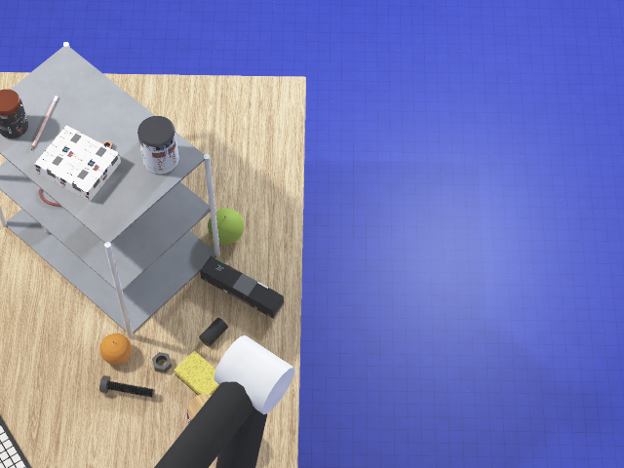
| more distant of the box located at x=242, y=287 / the spot at pixel x=125, y=67 | spot at pixel x=125, y=67 |
| the battery located at x=214, y=331 range from camera (m) | 3.14 |
| the sponge located at x=197, y=374 depth from viewpoint (m) | 3.09 |
| the can located at x=158, y=144 depth from viewpoint (m) | 2.78 |
| range to the spot at pixel x=171, y=433 (m) | 3.05 |
| the spot at pixel x=428, y=115 range from camera (m) | 4.20 |
| lens-to-spot at pixel x=80, y=270 distance (m) | 3.24 |
| the spot at pixel x=136, y=294 distance to camera (m) | 3.21 |
